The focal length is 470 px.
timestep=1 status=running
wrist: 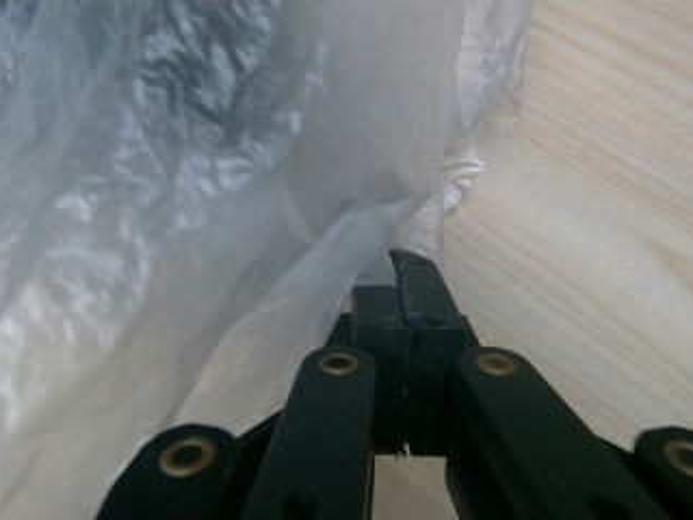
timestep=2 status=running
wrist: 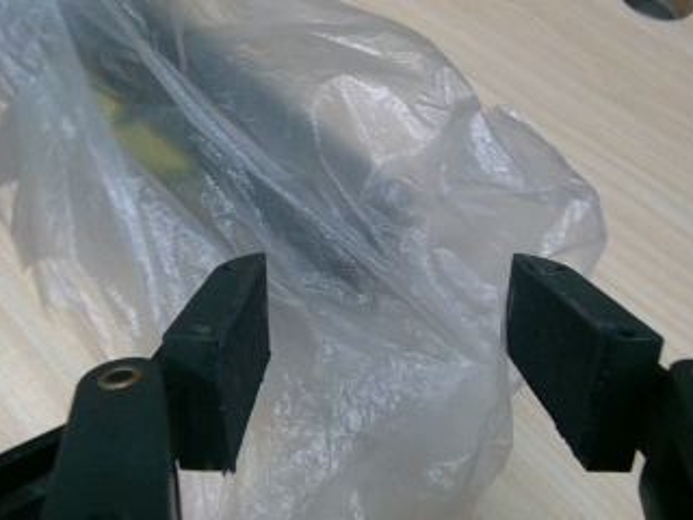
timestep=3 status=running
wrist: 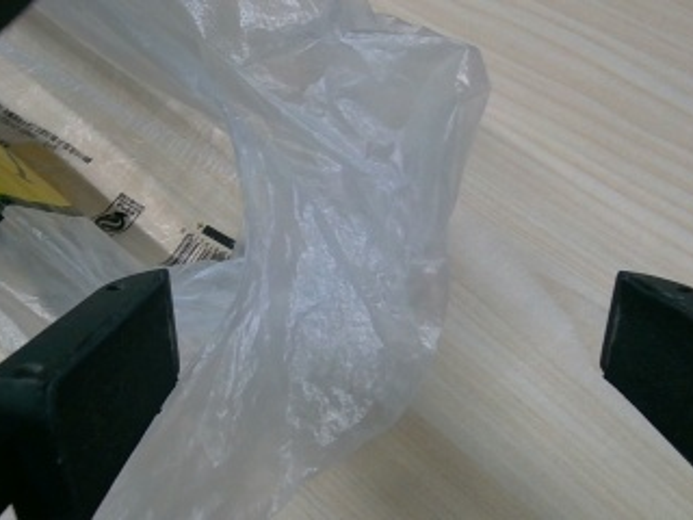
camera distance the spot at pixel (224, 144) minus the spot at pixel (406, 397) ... 4.4 centimeters.
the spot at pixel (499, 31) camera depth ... 22.0 centimeters.
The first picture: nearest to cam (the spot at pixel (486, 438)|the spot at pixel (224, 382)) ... The spot at pixel (486, 438).
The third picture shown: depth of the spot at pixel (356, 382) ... 16.5 centimeters.
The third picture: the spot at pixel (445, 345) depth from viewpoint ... 17.3 centimeters.
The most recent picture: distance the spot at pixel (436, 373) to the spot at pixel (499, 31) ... 16.2 centimeters.
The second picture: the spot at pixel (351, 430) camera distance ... 18.4 centimeters.
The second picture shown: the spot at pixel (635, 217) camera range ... 23.3 centimeters.
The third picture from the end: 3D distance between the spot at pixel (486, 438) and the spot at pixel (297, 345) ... 5.5 centimeters.
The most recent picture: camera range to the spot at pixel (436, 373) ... 17.0 centimeters.
